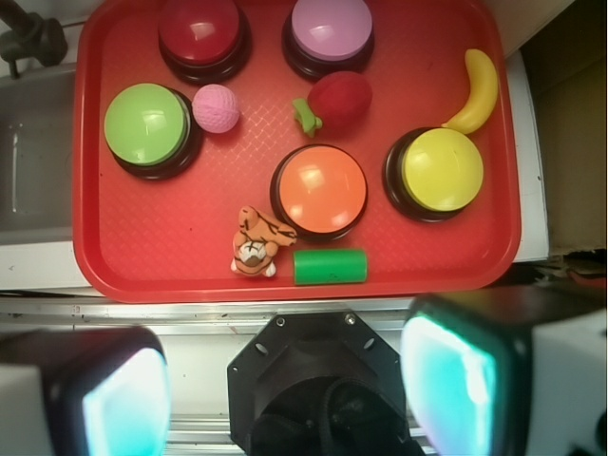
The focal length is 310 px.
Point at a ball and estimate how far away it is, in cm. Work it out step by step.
Position in the image: (216, 111)
Edge pixels: (216, 85), (216, 132)
Size in pixels = 132 - 85 = 47 px
Actual size: about 3.8 cm
Distance from the camera = focal length * actual size / size in pixels = 310 * 3.8 / 47 = 25.1 cm
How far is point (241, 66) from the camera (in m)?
0.287
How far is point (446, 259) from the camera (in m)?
0.287
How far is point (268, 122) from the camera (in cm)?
28.7
